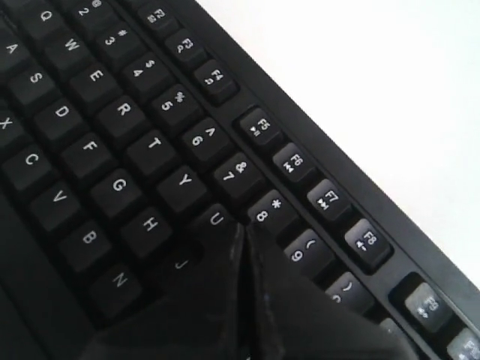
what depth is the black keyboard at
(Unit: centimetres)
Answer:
about 14.0 centimetres
